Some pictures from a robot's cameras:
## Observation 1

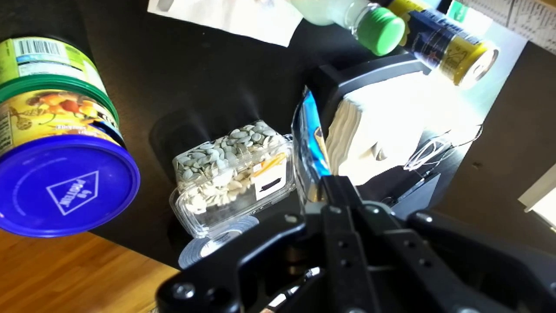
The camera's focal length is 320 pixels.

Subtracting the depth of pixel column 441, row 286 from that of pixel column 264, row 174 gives 38.0 centimetres.
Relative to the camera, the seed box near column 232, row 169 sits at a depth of 41.7 centimetres.
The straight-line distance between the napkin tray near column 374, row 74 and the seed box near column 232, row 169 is 25.2 centimetres.
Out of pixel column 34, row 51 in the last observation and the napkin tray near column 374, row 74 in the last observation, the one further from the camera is the napkin tray near column 374, row 74 in the last observation.
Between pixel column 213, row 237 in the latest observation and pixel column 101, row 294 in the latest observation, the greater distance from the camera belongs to pixel column 101, row 294 in the latest observation.
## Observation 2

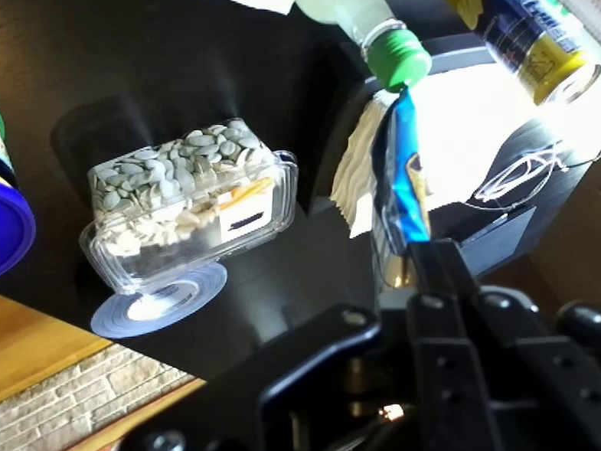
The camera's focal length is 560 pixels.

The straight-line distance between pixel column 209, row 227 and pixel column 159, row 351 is 42.4 centimetres.
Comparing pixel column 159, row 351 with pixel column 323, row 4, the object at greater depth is pixel column 159, row 351.
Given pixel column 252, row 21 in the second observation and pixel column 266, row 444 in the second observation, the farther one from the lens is pixel column 252, row 21 in the second observation.
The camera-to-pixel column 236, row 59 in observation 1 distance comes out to 37.0 centimetres.
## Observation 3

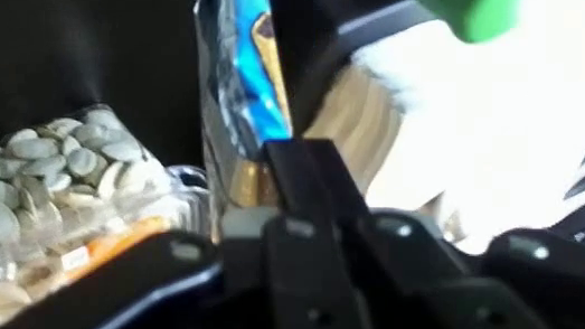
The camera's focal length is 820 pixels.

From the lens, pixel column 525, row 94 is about 44.7 centimetres away.
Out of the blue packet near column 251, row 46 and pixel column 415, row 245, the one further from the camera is the blue packet near column 251, row 46.
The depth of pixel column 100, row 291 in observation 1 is 202.5 centimetres.
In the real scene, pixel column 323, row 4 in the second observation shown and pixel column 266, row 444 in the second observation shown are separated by 24.2 centimetres, point to point.
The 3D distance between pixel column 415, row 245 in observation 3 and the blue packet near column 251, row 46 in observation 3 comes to 7.8 centimetres.
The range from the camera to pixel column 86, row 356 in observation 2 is 270.2 centimetres.
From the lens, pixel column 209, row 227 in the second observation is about 53.2 centimetres away.
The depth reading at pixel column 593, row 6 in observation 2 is 32.6 centimetres.
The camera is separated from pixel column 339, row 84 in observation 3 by 41.9 centimetres.
